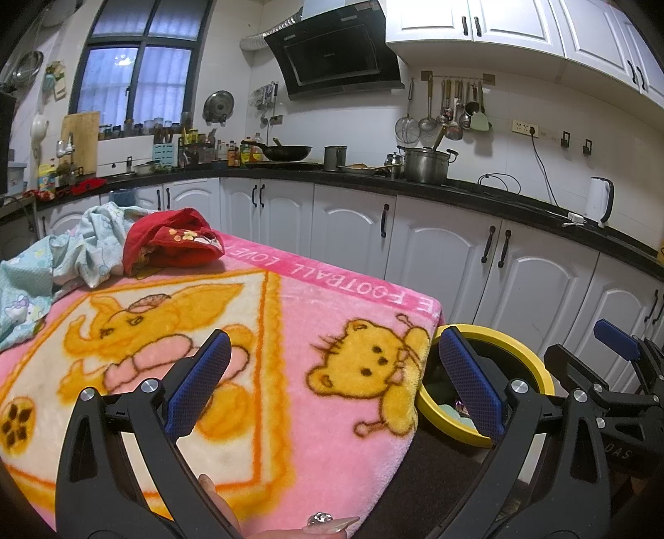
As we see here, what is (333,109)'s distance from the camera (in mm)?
1529

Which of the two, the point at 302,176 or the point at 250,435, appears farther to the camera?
the point at 302,176

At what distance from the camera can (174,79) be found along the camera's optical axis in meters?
1.472

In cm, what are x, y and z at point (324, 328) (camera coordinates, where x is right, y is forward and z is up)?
(-1.1, 34.7, -9.1)

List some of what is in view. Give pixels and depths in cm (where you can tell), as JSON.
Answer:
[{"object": "red cloth", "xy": [169, 244], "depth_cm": 42.0}, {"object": "pale blue crumpled cloth", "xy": [83, 248]}, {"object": "pink blanket", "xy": [290, 324], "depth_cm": 35.0}]

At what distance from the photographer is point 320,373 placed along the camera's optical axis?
0.267 meters

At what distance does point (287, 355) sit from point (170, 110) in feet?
7.606

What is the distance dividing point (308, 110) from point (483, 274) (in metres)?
1.629

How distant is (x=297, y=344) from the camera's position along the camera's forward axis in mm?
310

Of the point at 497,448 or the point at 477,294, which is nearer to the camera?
the point at 497,448

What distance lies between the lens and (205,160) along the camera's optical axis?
177.7 centimetres

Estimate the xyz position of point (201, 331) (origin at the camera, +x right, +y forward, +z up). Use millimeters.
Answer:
(-176, 306, -91)

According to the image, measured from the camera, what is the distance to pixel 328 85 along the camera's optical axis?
139.8 cm

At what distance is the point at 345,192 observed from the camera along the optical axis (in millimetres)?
1016

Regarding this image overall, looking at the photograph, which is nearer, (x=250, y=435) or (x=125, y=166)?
(x=250, y=435)

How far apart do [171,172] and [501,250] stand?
1809mm

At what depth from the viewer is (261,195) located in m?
1.336

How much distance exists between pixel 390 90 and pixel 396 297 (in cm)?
139.9
